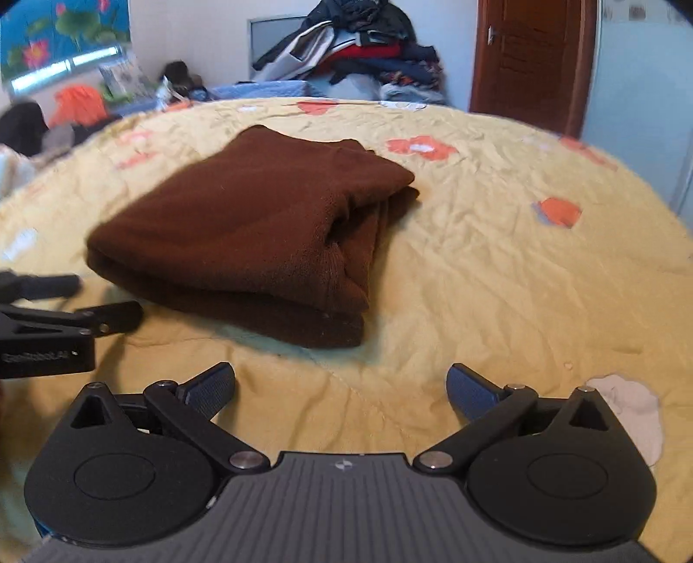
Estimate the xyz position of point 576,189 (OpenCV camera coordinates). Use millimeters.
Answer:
(303, -133, 323)

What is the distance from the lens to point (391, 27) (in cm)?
146.8

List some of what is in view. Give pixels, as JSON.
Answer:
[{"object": "small white rag", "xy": [633, 412]}]

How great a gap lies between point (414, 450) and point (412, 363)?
1.79 inches

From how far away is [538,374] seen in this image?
144 mm

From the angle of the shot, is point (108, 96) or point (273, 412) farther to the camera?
point (108, 96)

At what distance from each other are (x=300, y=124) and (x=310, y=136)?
8.5cm

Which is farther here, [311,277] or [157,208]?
[157,208]

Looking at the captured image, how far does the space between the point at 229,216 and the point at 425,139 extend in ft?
1.160

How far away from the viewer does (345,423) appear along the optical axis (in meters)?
0.131

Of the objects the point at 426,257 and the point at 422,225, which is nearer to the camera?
the point at 426,257

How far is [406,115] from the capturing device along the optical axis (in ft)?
1.792

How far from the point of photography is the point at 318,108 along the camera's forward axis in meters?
0.582

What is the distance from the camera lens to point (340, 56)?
160.2cm

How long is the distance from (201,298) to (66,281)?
0.470ft

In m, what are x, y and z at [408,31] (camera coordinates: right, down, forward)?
(0.449, -1.777, 1.633)

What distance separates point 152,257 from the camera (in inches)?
6.30

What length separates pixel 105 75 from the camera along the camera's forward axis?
150.1 centimetres
